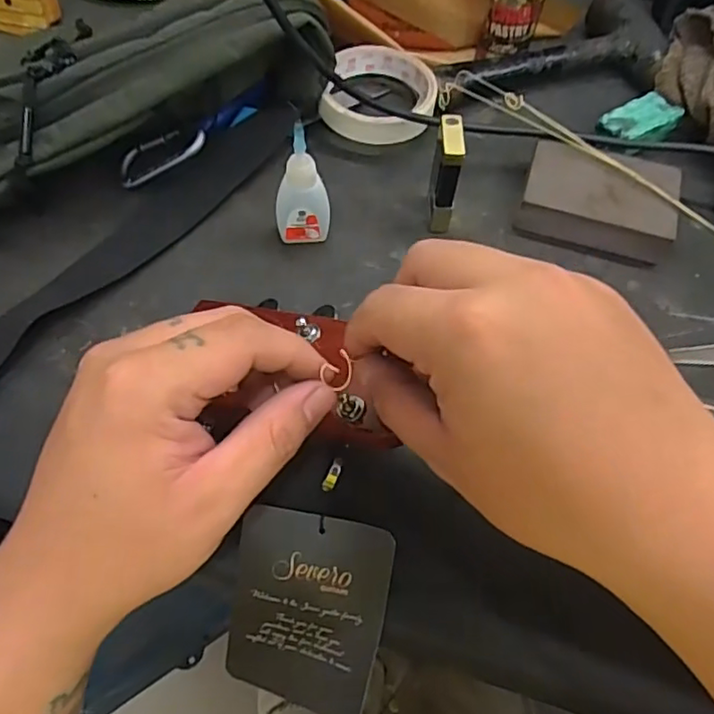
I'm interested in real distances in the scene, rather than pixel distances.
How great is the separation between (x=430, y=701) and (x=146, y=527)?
1.041 feet

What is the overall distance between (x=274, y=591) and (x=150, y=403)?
0.461 feet

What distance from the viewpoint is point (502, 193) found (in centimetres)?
43.1

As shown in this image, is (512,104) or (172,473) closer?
(172,473)

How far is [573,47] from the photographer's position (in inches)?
18.95

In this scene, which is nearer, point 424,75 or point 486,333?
point 486,333

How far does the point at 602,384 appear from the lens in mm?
184

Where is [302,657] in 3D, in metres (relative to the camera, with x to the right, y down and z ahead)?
(-0.027, 0.149, 0.300)

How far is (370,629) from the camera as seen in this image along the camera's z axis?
0.954ft

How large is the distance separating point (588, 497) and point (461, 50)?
0.446 meters

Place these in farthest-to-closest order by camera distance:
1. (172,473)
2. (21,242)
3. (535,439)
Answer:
(21,242) → (172,473) → (535,439)

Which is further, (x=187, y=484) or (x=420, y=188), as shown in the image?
(x=420, y=188)

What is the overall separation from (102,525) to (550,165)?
14.01 inches

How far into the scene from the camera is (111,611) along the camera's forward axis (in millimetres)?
221

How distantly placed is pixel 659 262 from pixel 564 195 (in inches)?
3.13

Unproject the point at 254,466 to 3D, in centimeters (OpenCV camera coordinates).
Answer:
(-3.8, 4.1, 22.6)

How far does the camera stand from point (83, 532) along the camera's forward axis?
0.204 meters

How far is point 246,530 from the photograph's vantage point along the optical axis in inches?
11.76

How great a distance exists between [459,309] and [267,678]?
0.730 ft

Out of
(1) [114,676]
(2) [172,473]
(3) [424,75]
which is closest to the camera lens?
(2) [172,473]

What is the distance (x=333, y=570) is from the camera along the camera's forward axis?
296mm

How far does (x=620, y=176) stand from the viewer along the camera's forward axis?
409 mm

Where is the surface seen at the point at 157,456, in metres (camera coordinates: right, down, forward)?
(-0.067, 0.034, 0.204)
